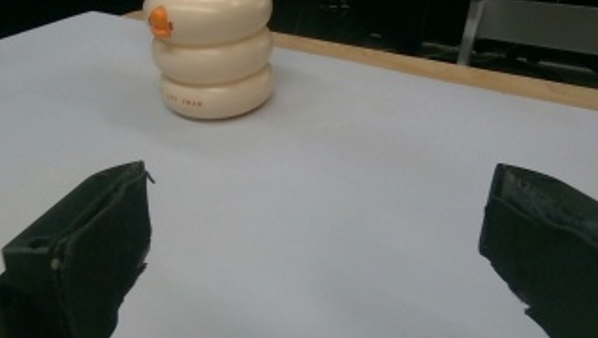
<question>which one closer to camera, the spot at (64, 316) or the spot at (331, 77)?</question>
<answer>The spot at (64, 316)</answer>
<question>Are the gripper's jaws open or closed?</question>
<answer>Open</answer>
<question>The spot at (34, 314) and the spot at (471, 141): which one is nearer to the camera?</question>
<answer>The spot at (34, 314)</answer>
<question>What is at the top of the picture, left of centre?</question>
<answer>A cream-coloured object with stacked rounded tiers and a small orange part</answer>
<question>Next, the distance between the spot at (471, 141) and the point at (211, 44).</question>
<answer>20.7 centimetres</answer>
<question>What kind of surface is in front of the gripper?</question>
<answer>A white tabletop with a wooden edge</answer>
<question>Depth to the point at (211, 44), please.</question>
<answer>29.9 centimetres</answer>
